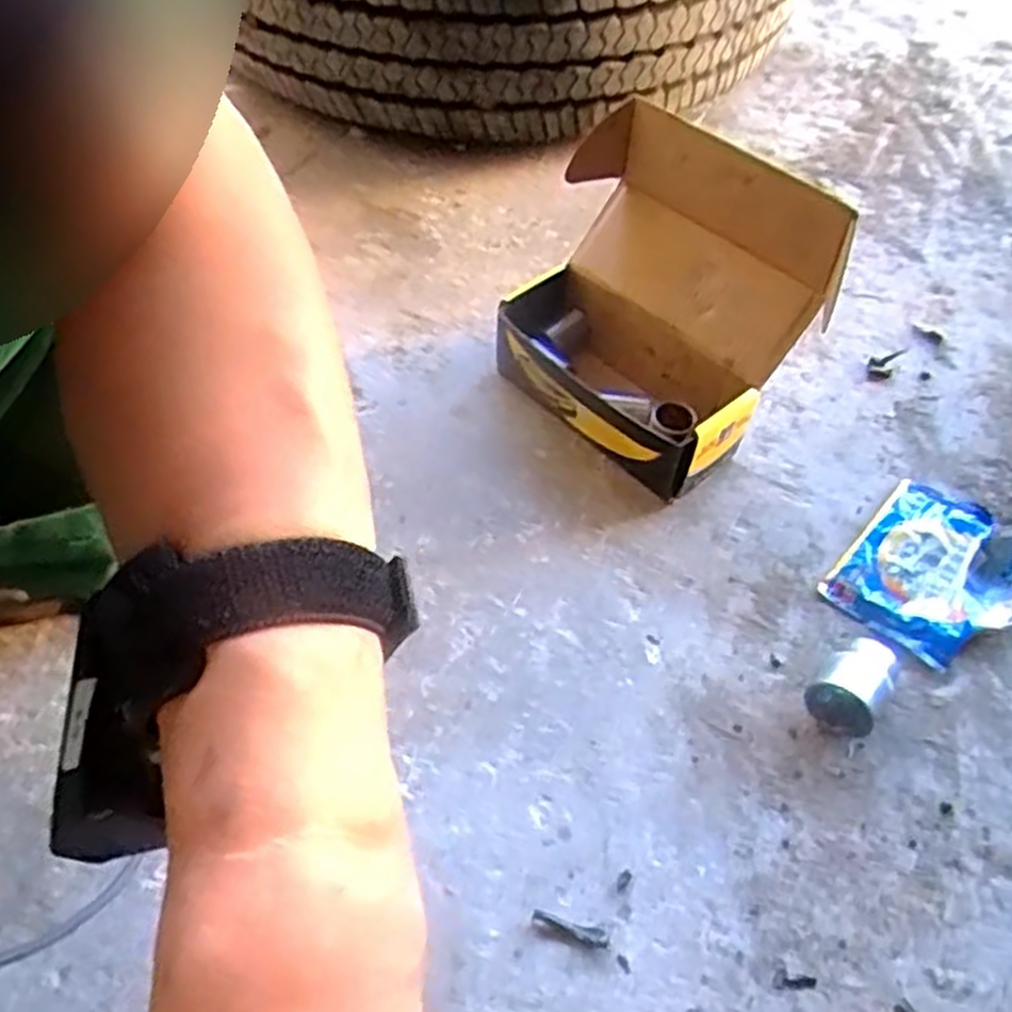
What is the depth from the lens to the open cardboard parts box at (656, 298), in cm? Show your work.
Edge pixels: (764, 159), (607, 457)
Physical span across the line of sight ~ 22.8 cm
Span in the image = sqrt((764 - 607)**2 + (457 - 159)**2) = 337 px
Focal length ~ 850 px
Depth = focal length * physical span / span in the image = 850 * 22.8 / 337 = 57.5 cm
